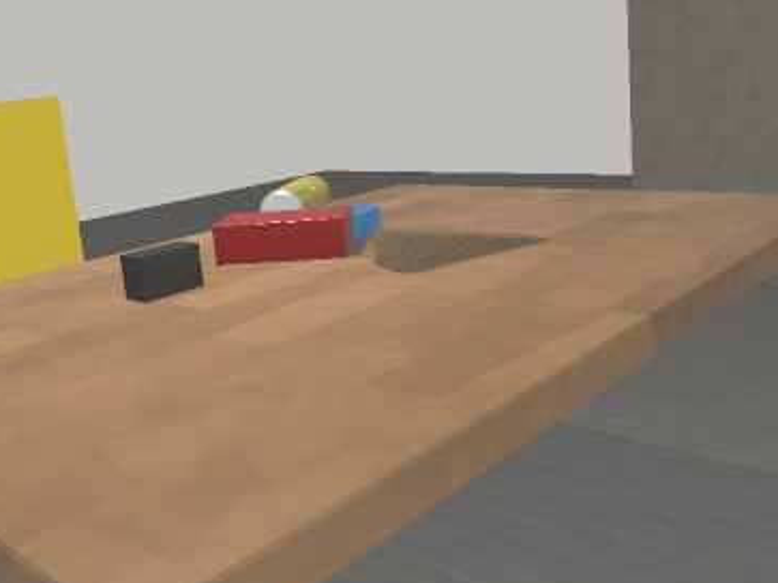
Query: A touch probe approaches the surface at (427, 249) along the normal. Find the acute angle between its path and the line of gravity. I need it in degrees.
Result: 90
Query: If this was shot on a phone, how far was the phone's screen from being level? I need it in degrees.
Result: 75
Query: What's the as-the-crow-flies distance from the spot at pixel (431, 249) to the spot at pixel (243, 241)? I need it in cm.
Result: 20
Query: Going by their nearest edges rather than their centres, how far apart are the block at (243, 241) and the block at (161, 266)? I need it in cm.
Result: 6
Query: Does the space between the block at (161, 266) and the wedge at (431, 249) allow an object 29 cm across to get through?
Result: No.
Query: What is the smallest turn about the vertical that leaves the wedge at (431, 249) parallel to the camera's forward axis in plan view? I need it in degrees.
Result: 59
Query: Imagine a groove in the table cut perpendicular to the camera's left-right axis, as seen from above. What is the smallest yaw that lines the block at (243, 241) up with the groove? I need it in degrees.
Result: 84
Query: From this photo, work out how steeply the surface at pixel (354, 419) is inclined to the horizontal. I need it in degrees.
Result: 0
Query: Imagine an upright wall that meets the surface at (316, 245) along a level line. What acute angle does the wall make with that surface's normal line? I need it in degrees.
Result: 90
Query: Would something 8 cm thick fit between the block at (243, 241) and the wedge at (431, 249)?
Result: No.
